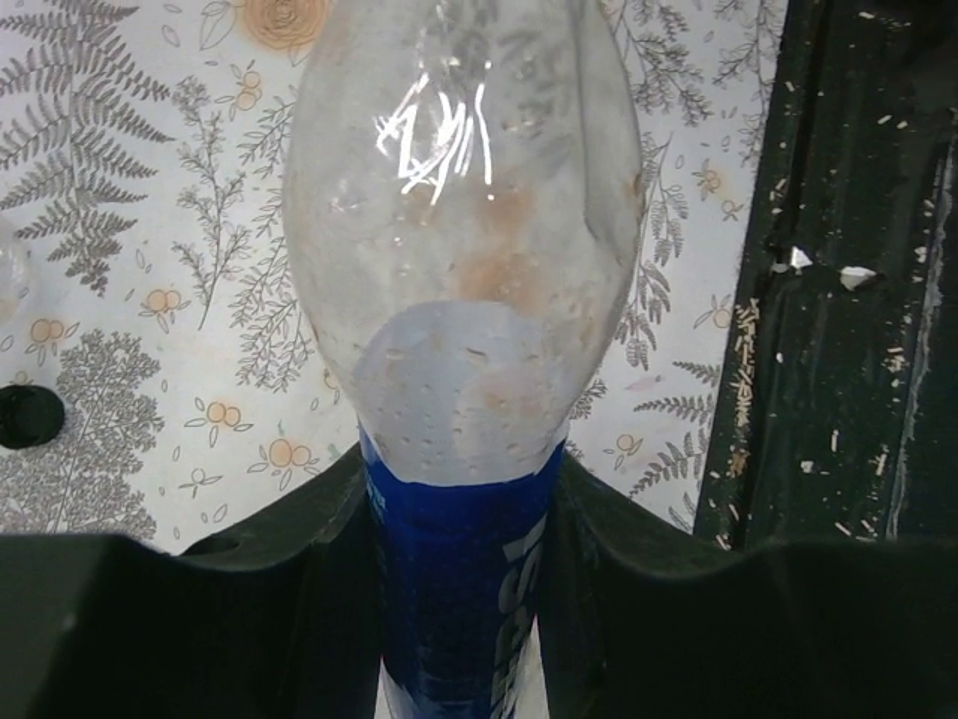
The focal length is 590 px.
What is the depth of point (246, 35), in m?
0.28
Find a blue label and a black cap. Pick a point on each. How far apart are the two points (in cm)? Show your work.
Blue label: pixel (460, 547), depth: about 8.8 cm
Black cap: pixel (32, 411), depth: about 27.8 cm
Offset across the image: about 20.8 cm
Depth offset = 27.8 - 8.8 = 19.0 cm
Distance = sqrt(offset across the image^2 + depth offset^2) = sqrt(20.8^2 + 19.0^2) = 28.2 cm
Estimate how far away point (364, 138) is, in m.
0.07
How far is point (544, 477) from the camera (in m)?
0.09
